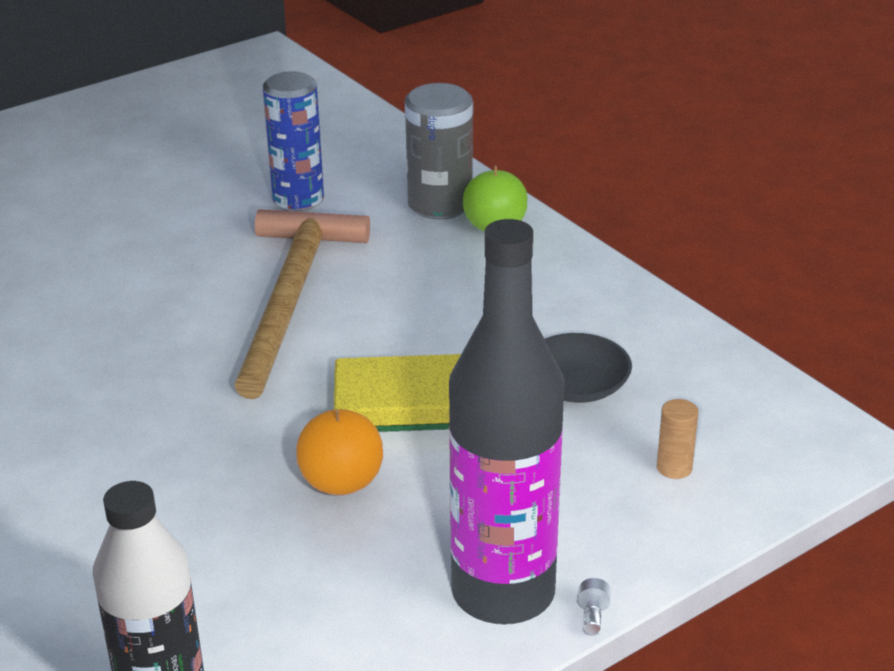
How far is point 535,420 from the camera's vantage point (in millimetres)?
977

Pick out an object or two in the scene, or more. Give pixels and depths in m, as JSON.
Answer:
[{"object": "cylinder", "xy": [677, 439], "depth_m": 1.179}]

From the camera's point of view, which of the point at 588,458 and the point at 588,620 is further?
the point at 588,458

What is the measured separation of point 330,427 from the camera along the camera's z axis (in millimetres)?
1162

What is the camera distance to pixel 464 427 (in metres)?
0.991

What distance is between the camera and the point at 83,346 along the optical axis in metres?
1.359

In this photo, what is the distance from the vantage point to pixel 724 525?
1.159 metres

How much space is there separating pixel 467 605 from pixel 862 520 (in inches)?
55.62

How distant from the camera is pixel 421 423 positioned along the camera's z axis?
125.1cm

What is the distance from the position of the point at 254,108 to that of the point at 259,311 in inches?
16.25

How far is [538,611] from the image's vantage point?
3.546 ft

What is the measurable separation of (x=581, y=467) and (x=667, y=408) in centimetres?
8.8

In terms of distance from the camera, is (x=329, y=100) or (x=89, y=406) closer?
(x=89, y=406)

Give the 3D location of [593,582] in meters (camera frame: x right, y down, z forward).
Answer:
(0.103, 0.174, 1.079)

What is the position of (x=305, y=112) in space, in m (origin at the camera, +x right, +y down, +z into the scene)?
(-0.138, -0.217, 1.484)

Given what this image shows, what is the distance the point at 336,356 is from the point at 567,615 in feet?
1.199

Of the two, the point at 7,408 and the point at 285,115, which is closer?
the point at 7,408

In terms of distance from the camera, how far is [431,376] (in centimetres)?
127.6
